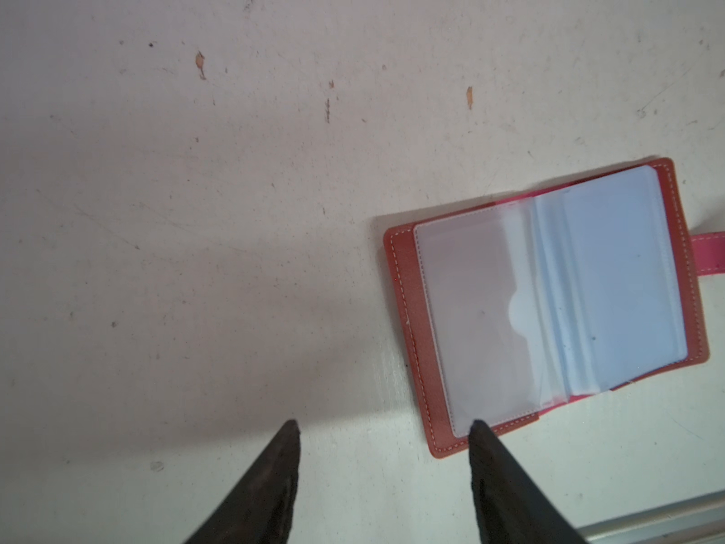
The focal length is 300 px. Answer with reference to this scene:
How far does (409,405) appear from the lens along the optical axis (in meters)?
0.15

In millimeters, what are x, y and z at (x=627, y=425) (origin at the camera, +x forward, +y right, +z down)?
(153, 142, 77)

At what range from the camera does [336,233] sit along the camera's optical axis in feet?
0.46

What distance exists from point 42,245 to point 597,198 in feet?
0.83

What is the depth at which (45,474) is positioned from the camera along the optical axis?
0.14 meters

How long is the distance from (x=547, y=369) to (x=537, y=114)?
117 mm

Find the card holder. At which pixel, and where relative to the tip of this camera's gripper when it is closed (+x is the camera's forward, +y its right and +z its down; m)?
(545, 302), offset (0.048, 0.084, -0.036)

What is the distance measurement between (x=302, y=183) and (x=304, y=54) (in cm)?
5.3

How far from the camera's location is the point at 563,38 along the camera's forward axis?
0.14m

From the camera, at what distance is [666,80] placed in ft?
0.48

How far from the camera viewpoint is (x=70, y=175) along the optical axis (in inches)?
5.30

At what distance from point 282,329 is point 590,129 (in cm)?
17.7

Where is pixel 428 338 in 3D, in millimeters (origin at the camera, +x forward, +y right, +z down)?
(138, 31, 29)

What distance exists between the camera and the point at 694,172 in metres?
0.15

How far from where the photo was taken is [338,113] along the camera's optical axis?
0.14m

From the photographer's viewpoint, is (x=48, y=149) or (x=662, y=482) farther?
(x=662, y=482)
